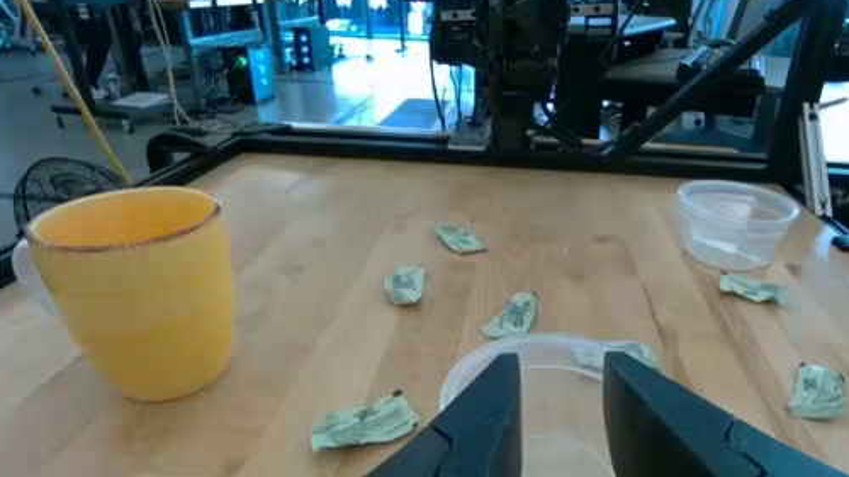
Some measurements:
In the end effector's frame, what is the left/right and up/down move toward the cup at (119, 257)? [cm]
Shift 19.1 cm to the left and 2.4 cm down.
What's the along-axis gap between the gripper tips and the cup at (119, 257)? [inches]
About 5.7 in.
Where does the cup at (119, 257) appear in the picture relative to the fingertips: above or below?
The cup at (119, 257) appears above the fingertips in the picture.
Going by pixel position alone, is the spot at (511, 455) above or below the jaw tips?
The spot at (511, 455) appears below the jaw tips in the image.
